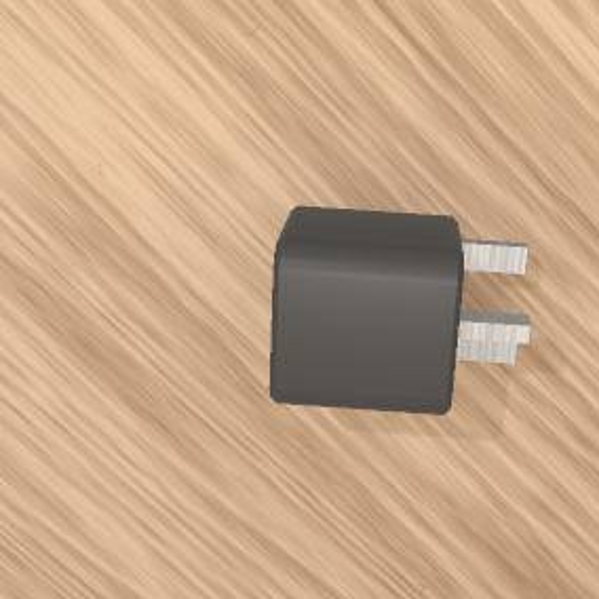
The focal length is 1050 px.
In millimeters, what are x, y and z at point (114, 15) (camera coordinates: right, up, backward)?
(-41, 64, -241)

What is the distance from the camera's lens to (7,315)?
0.875 ft

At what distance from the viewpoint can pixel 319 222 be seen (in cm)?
23.1

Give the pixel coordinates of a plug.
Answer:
(382, 308)

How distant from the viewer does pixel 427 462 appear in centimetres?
26.8

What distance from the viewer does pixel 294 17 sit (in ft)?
0.779

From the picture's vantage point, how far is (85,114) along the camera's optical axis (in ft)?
0.817

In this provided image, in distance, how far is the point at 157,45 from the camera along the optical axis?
24.2 centimetres

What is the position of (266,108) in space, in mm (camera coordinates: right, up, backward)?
(-7, 44, -244)

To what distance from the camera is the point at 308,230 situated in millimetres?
223

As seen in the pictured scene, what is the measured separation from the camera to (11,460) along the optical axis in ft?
0.918
